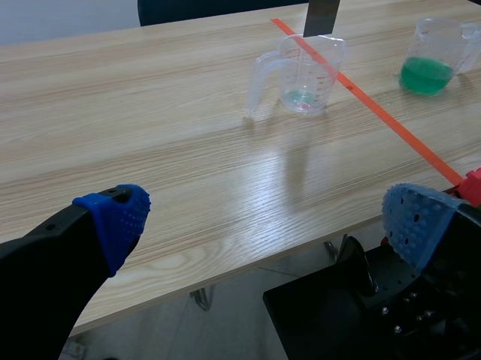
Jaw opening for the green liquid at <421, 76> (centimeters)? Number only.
7.3
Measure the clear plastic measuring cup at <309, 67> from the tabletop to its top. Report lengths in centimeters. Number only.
8.5
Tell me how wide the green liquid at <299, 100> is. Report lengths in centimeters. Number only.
4.7
